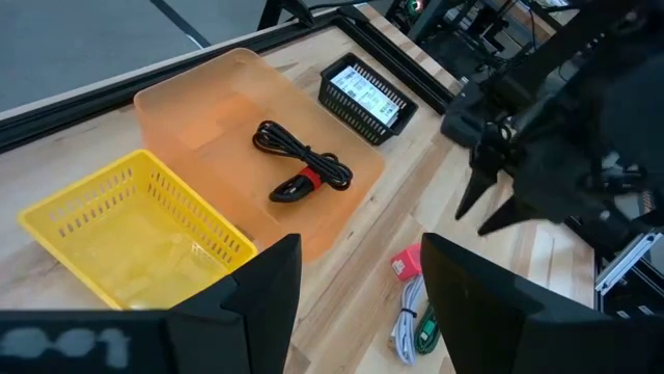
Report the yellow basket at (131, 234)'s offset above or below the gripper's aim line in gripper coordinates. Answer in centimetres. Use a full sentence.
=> The up/down move of the end effector in its own frame that lines it up with the yellow basket at (131, 234) is 9.6 centimetres down.
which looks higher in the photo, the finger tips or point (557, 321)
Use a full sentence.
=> The finger tips are higher in the photo.
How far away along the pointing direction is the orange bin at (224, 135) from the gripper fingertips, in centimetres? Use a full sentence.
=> In the pointing direction, the distance still to close between the jaws and the orange bin at (224, 135) is 34.2 centimetres.
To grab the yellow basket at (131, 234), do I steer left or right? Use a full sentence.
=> Compared with the jaws, the yellow basket at (131, 234) is off to the left.
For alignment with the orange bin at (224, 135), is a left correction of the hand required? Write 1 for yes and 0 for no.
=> 1
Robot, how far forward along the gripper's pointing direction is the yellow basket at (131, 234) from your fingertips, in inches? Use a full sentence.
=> Measured along the approach axis, the fingertips are short of the yellow basket at (131, 234) by 7.6 inches.
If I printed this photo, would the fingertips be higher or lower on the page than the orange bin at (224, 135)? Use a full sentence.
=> The fingertips are lower in the photo.
